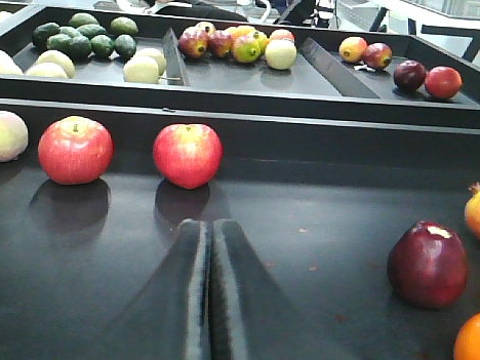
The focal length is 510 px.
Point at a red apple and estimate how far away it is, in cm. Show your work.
Location: (75, 147)
Edge pixels: (38, 150), (113, 150)
Apparent size = 113 − 38 = 75 px
Actual size ≈ 10.0 cm
Distance from the camera = focal length × actual size ÷ apparent size = 510 × 10.0 ÷ 75 = 68.0 cm
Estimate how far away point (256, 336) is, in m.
0.071
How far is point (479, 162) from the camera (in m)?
0.866
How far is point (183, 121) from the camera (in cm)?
81.7
